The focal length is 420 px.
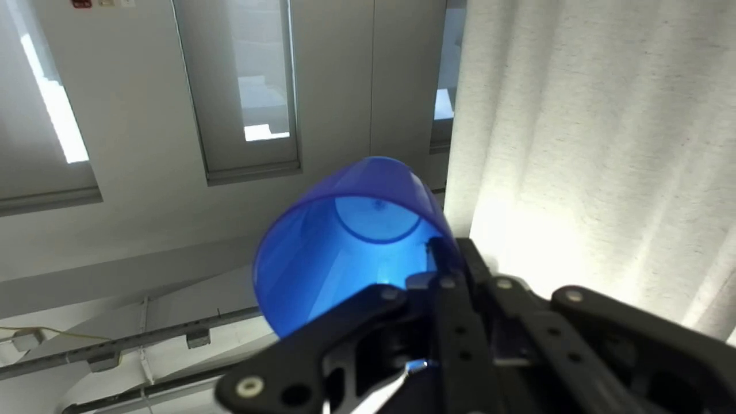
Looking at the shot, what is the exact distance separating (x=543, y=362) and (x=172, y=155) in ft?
9.330

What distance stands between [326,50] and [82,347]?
2141 millimetres

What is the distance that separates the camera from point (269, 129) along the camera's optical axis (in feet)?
9.143

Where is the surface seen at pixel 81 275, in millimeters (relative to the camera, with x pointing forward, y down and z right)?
(2576, 415, -1759)

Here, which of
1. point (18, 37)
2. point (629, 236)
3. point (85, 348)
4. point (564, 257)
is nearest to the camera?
point (629, 236)

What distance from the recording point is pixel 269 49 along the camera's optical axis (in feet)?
8.457

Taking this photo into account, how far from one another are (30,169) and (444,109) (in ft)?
8.817

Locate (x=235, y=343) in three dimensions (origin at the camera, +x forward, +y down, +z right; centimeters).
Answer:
(223.4, 72.0, -71.1)

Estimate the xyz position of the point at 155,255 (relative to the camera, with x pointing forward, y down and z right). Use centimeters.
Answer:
(274.2, 31.1, -139.2)

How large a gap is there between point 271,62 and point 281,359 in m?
2.748

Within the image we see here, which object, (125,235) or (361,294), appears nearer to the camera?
(361,294)

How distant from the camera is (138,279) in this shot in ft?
8.362

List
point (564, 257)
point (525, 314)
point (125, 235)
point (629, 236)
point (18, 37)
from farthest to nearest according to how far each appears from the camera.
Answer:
point (125, 235), point (18, 37), point (564, 257), point (629, 236), point (525, 314)

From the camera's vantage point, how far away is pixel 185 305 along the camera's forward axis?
2.322 meters

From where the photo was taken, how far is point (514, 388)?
8.7 cm

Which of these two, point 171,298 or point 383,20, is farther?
point 383,20

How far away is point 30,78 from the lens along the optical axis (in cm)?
224.5

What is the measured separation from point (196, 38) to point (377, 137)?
1.314 metres

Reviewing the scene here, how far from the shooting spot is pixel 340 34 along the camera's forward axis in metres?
2.656

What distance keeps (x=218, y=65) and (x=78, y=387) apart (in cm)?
185.5

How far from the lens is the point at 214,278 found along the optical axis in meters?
2.499

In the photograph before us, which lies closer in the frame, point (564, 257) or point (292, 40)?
point (564, 257)

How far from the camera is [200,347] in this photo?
7.168 feet
